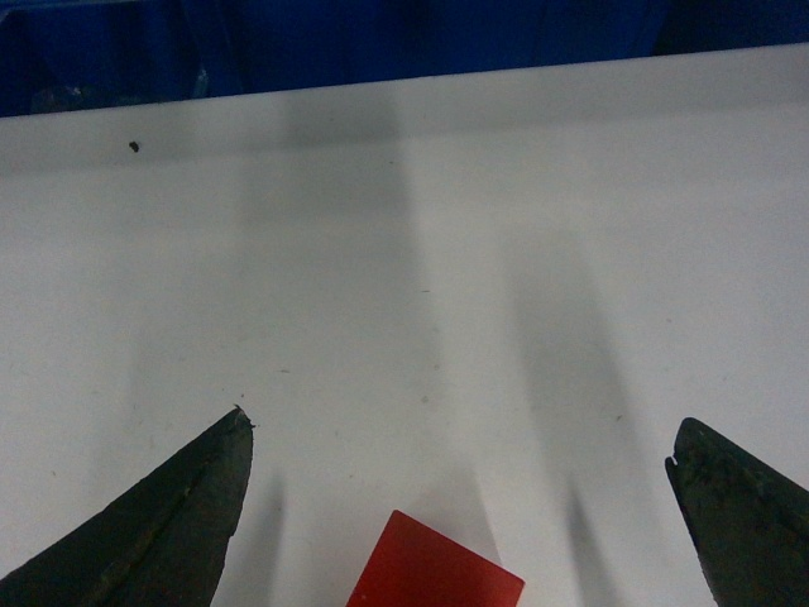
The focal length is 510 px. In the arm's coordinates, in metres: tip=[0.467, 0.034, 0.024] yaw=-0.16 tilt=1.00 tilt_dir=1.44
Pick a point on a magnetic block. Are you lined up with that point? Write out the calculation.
Magnetic block: pixel (436, 573)
Spot straight below the gripper: (456, 480)
Gap right in the picture ≈ -0.006 m
Gap up in the picture ≈ -0.025 m
Picture right, in the arm's axes = (cos(yaw), sin(yaw)) = (cos(-0.16), sin(-0.16)) = (0.987, -0.159)
Picture up, in the arm's axes = (-sin(yaw), cos(yaw)) = (0.159, 0.987)
Move = gap right × picture right + gap up × picture up = -0.006 × (0.987, -0.159) + (-0.025) × (0.159, 0.987) = (-0.010, -0.024) m
Goal = tip + move = (0.467, 0.034) + (-0.010, -0.024) = (0.457, 0.010) m
Length of the move = √((-0.010)² + (-0.024)²) = 0.026 m
Lined up (within 0.02 m)? 0.026 ≥ 0.02, so no
